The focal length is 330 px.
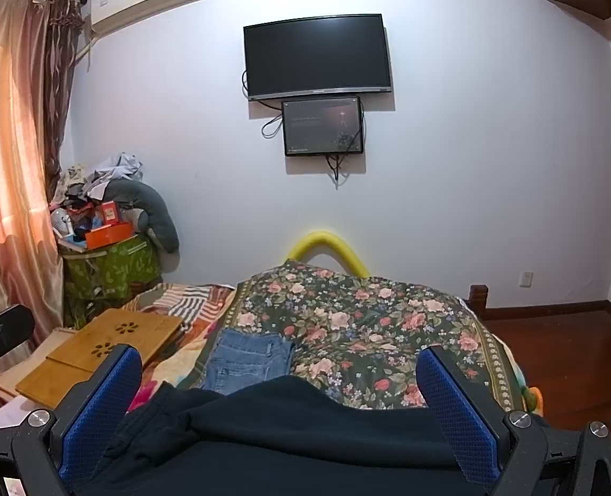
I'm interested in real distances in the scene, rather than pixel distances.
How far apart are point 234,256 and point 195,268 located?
0.275m

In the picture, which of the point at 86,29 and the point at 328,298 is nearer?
the point at 328,298

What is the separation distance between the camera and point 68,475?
51 mm

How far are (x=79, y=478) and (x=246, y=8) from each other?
1965 mm

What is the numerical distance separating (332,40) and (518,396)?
1.597m

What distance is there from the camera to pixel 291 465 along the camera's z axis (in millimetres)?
371

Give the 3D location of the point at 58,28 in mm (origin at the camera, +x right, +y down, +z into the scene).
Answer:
(-1580, -1489, 1328)

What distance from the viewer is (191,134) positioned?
168.0cm

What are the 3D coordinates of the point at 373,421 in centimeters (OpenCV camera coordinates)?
(11.4, 27.6, 46.9)

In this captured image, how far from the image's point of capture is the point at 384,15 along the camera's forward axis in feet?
4.470

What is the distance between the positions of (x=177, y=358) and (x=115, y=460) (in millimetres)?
368

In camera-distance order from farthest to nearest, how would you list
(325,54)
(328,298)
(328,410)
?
(325,54), (328,298), (328,410)

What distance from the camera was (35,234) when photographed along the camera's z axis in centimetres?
134.1

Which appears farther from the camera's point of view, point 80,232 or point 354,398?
point 80,232

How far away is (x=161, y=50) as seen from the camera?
1.552 m

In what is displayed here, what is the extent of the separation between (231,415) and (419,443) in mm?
289

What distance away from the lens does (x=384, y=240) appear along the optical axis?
5.612 feet

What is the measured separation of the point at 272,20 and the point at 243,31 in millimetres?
172

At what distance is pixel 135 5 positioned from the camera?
1354 mm

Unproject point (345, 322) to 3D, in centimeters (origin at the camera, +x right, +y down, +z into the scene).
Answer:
(10.6, 19.3, 83.6)

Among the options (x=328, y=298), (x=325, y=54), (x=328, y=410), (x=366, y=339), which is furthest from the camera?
(x=325, y=54)

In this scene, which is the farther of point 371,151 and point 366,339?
point 371,151

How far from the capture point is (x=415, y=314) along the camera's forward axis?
785mm
